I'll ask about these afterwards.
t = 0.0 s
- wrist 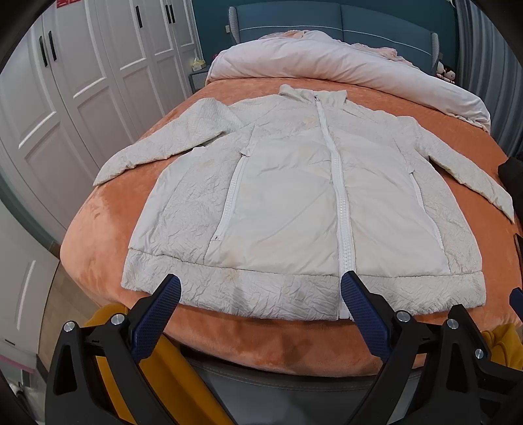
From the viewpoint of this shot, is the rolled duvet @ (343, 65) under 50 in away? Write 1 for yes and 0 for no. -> 1
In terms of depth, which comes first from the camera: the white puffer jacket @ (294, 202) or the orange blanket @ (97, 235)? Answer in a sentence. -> Of the white puffer jacket @ (294, 202) and the orange blanket @ (97, 235), the shallower in depth is the white puffer jacket.
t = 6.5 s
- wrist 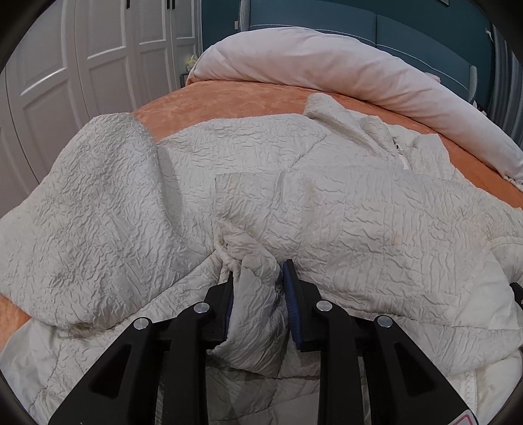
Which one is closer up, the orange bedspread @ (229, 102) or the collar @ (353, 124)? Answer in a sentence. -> Looking at the orange bedspread @ (229, 102) and the collar @ (353, 124), the camera sits closer to the collar.
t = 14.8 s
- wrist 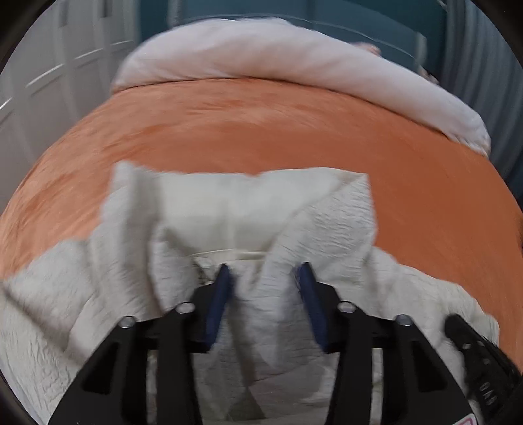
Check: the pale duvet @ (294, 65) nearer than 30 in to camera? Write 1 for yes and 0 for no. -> 1
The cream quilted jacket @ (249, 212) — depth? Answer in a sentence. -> Judging by eye, the cream quilted jacket @ (249, 212) is 5.6 in from the camera.
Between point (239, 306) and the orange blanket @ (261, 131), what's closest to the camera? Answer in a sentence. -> Of point (239, 306) and the orange blanket @ (261, 131), the one in front from the camera's view is point (239, 306).
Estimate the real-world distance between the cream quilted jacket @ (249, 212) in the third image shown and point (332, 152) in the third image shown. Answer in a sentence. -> The estimated distance from point (332, 152) in the third image shown to the cream quilted jacket @ (249, 212) in the third image shown is 6.5 in.
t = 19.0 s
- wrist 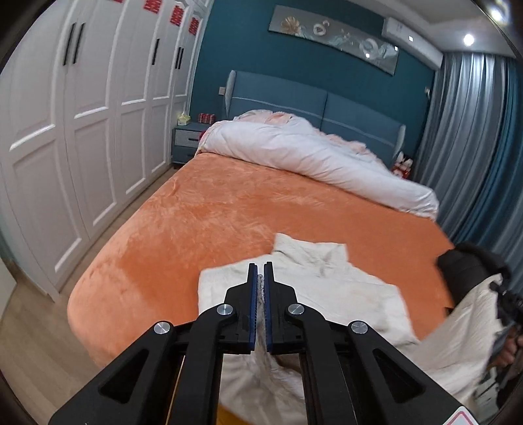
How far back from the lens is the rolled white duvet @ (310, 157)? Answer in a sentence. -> The rolled white duvet @ (310, 157) is at a depth of 40.7 in.
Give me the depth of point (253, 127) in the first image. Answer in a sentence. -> From where the picture was taken, point (253, 127) in the first image is about 16.3 in away.
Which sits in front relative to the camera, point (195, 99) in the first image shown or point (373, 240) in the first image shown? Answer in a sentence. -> Depth-wise, of point (195, 99) in the first image shown and point (373, 240) in the first image shown, the nearer is point (373, 240) in the first image shown.
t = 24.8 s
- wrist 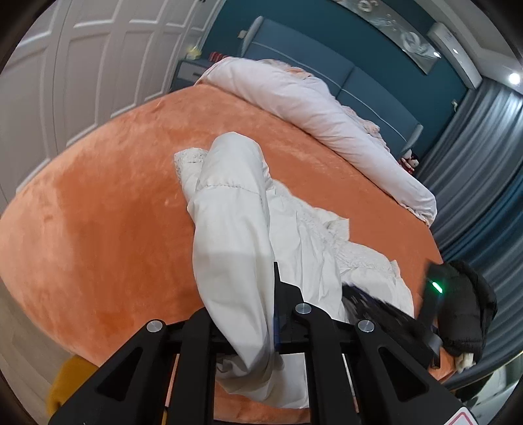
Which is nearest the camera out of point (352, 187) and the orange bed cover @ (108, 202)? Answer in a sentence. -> Of point (352, 187) and the orange bed cover @ (108, 202), the camera is closer to the orange bed cover @ (108, 202).
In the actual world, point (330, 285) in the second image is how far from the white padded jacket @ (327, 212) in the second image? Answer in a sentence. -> Going straight from point (330, 285) in the second image to the white padded jacket @ (327, 212) in the second image covers 1.5 in.
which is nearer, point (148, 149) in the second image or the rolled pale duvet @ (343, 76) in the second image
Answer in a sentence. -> Between point (148, 149) in the second image and the rolled pale duvet @ (343, 76) in the second image, the lens is nearest to point (148, 149) in the second image.
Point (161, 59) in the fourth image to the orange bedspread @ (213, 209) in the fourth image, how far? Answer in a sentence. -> The estimated distance from the orange bedspread @ (213, 209) in the fourth image to point (161, 59) in the fourth image is 53.7 in.
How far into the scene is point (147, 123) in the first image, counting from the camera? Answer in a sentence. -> Measured from the camera, point (147, 123) in the first image is 45.3 in away.
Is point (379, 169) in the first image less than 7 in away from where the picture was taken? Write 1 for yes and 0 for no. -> 0
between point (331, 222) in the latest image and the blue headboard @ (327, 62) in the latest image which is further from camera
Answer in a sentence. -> Between the blue headboard @ (327, 62) in the latest image and point (331, 222) in the latest image, the one that lies farther from the camera is the blue headboard @ (327, 62) in the latest image.
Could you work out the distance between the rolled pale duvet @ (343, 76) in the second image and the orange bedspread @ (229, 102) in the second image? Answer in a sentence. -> The real-world distance between the rolled pale duvet @ (343, 76) in the second image and the orange bedspread @ (229, 102) in the second image is approximately 13.9 in.
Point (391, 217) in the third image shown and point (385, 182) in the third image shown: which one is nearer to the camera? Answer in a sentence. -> Looking at point (391, 217) in the third image shown and point (385, 182) in the third image shown, what sits nearer the lens is point (391, 217) in the third image shown.
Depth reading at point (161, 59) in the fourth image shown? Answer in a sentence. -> The camera is separated from point (161, 59) in the fourth image shown by 40.5 in.
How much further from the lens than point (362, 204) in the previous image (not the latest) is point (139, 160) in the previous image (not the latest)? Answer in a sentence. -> Taking point (362, 204) in the previous image (not the latest) as the reference, point (139, 160) in the previous image (not the latest) is farther away by 11.0 in.
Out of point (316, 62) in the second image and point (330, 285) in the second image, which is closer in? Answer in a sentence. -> Between point (316, 62) in the second image and point (330, 285) in the second image, the one more in the foreground is point (330, 285) in the second image.
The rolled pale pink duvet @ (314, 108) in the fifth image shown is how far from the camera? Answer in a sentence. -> The distance from the camera to the rolled pale pink duvet @ (314, 108) in the fifth image shown is 32.6 in.
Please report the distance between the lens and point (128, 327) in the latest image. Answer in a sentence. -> The depth of point (128, 327) in the latest image is 6.9 in.
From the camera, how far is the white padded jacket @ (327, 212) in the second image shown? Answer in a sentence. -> The depth at the white padded jacket @ (327, 212) in the second image shown is 4.3 in.
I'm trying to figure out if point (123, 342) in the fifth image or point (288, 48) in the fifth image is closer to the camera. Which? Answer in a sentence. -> Between point (288, 48) in the fifth image and point (123, 342) in the fifth image, the nearer to the camera turns out to be point (123, 342) in the fifth image.
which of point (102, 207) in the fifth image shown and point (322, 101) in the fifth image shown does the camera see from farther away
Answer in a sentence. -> Seen from the camera, of point (102, 207) in the fifth image shown and point (322, 101) in the fifth image shown the further one is point (322, 101) in the fifth image shown.
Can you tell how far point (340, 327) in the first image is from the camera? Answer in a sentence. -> Point (340, 327) in the first image sits 7.3 in from the camera.
